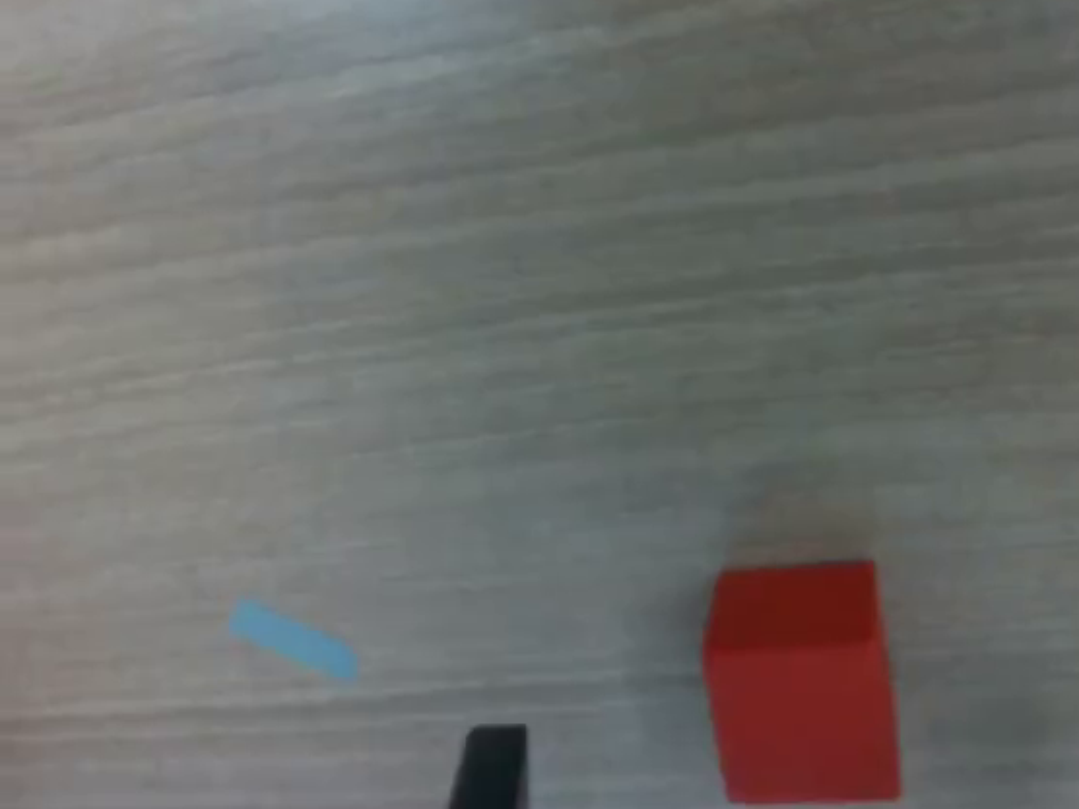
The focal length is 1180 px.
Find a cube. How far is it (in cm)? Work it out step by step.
Pixel: (796, 658)
Edge pixels: (708, 692), (890, 679)
Span in pixels = √((890 - 708)² + (692 - 679)²) = 182 px
Real span ≈ 2.5 cm
Distance from the camera = focal length × real span / span in pixels = 1180 × 2.5 / 182 = 16.2 cm
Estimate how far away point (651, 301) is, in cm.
18.2
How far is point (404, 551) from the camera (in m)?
0.202
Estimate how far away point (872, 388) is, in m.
0.180
